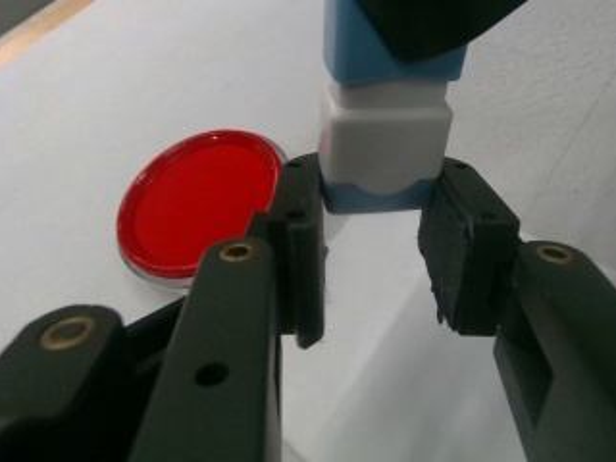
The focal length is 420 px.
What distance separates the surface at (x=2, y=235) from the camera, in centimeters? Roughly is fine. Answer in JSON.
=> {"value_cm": 23}
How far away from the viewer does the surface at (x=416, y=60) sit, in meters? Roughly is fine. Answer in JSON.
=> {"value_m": 0.07}
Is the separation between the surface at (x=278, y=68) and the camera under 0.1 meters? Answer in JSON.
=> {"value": false}
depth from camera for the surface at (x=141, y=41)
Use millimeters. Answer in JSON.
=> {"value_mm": 306}
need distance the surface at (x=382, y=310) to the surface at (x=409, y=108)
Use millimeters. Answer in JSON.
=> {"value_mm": 87}
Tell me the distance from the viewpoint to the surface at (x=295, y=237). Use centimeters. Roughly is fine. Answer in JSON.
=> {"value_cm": 7}
